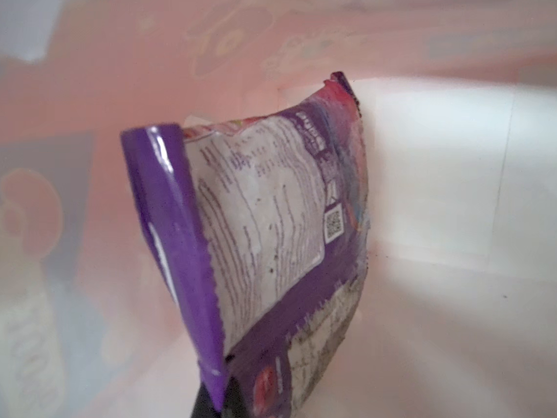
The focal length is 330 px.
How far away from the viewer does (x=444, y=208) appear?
9.77 inches

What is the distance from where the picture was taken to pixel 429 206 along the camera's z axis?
25.2 centimetres

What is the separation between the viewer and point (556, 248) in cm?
22.3

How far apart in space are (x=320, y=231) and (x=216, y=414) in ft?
0.25

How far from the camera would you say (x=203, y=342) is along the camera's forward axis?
7.9 centimetres

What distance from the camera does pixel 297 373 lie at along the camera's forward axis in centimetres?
12.8

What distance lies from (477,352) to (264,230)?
16.8 centimetres

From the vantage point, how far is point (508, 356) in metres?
0.20

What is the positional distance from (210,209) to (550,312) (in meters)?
0.21

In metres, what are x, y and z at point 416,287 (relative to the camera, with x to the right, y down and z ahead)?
(0.085, 0.047, 0.230)

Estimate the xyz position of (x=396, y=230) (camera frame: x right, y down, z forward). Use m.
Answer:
(0.080, 0.014, 0.251)

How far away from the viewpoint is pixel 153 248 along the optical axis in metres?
0.08

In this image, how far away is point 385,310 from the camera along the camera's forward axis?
0.23 metres

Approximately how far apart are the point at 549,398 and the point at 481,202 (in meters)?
0.10

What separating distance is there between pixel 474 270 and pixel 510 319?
30mm

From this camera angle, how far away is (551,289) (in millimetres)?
215

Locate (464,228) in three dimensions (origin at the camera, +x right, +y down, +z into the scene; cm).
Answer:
(11.8, 1.2, 24.0)
